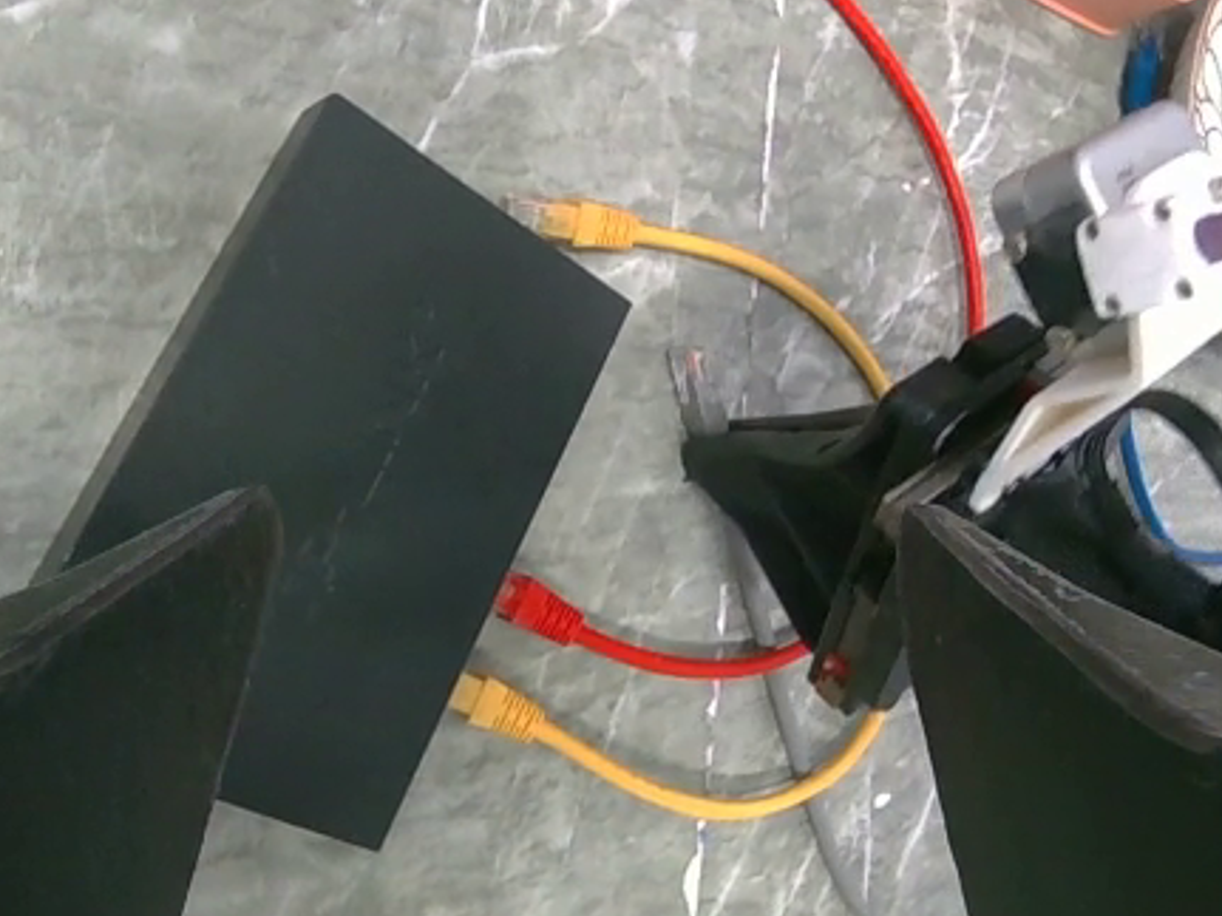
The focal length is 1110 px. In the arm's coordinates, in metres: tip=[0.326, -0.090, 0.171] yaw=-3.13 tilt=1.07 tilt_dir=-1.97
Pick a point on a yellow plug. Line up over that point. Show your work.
Yellow plug: at (483, 699)
Spot straight below the gripper: (242, 481)
Error right in the image ≈ 0.060 m
Error up in the image ≈ -0.058 m
Image right, in the arm's axes = (cos(yaw), sin(yaw)) = (cos(-3.13), sin(-3.13)) = (-1.000, -0.012)
Image up, in the arm's axes = (-sin(yaw), cos(yaw)) = (0.012, -1.000)
Move = error right · image right + error up · image up = 0.060 · (-1.000, -0.012) + (-0.058) · (0.012, -1.000) = (-0.061, 0.057) m
Goal = tip + move = (0.326, -0.090) + (-0.061, 0.057) = (0.265, -0.033) m
Length of the move = √((-0.061)² + 0.057²) = 0.083 m
Lined up already (within 0.02 m)? 0.083 ≥ 0.02, so no
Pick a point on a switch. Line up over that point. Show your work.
Switch: at (361, 466)
Spot straight below the gripper: (242, 481)
Error right in the image ≈ 0.021 m
Error up in the image ≈ 0.005 m
Image right, in the arm's axes = (cos(yaw), sin(yaw)) = (cos(-3.13), sin(-3.13)) = (-1.000, -0.012)
Image up, in the arm's axes = (-sin(yaw), cos(yaw)) = (0.012, -1.000)
Move = error right · image right + error up · image up = 0.021 · (-1.000, -0.012) + 0.005 · (0.012, -1.000) = (-0.021, -0.005) m
Goal = tip + move = (0.326, -0.090) + (-0.021, -0.005) = (0.305, -0.095) m
Length of the move = √((-0.021)² + (-0.005)²) = 0.022 m
Lined up already (within 0.02 m)? 0.022 ≥ 0.02, so no
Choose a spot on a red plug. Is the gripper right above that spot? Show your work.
Red plug: at (540, 608)
Spot straight below the gripper: (242, 481)
Error right in the image ≈ 0.078 m
Error up in the image ≈ -0.035 m
Image right, in the arm's axes = (cos(yaw), sin(yaw)) = (cos(-3.13), sin(-3.13)) = (-1.000, -0.012)
Image up, in the arm's axes = (-sin(yaw), cos(yaw)) = (0.012, -1.000)
Move = error right · image right + error up · image up = 0.078 · (-1.000, -0.012) + (-0.035) · (0.012, -1.000) = (-0.078, 0.034) m
Goal = tip + move = (0.326, -0.090) + (-0.078, 0.034) = (0.248, -0.056) m
Length of the move = √((-0.078)² + 0.034²) = 0.085 m
Lined up (within 0.02 m)? 0.085 ≥ 0.02, so no
